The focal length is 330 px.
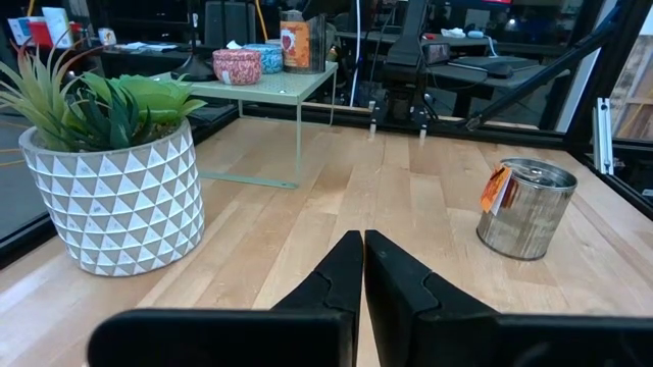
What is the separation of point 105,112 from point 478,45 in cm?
148.4

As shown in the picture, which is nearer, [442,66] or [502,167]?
[502,167]

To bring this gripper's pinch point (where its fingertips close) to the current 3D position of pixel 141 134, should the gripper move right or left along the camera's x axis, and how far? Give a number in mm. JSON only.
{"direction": "left", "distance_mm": 164}

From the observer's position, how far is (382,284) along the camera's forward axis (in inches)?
3.10

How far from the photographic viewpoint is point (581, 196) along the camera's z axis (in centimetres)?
49.5

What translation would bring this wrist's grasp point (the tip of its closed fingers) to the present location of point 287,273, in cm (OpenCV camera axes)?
(-5.0, 6.3, 20.5)

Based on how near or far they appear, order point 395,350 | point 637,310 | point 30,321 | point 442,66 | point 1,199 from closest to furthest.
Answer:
point 395,350 → point 30,321 → point 637,310 → point 1,199 → point 442,66

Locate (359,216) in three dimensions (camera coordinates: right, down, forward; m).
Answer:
(0.038, 0.036, 0.411)

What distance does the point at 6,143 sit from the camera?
8.445 ft

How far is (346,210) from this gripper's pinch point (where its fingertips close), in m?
0.313

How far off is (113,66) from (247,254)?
222.0 cm

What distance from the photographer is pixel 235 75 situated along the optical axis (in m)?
0.422

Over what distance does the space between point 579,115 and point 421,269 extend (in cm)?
73.9

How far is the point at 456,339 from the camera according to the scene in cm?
4.4

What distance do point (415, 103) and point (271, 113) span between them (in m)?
0.331

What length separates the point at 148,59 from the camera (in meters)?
1.920

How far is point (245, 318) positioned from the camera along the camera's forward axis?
0.114 feet

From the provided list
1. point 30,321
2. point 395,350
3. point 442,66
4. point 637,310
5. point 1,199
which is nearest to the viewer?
point 395,350

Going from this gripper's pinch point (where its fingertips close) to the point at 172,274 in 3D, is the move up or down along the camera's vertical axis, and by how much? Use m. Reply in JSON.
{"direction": "down", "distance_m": 0.062}

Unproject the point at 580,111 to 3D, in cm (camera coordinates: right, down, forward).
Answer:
(48.2, -14.6, 62.8)

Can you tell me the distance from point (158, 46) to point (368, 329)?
250.5cm

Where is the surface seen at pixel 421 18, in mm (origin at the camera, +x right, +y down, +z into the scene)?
(181, -331, 644)

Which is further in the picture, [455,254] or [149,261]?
[455,254]

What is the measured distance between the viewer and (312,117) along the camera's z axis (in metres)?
0.756

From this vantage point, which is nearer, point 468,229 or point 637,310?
point 637,310

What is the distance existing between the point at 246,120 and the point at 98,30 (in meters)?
2.215

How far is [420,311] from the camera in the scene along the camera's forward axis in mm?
58
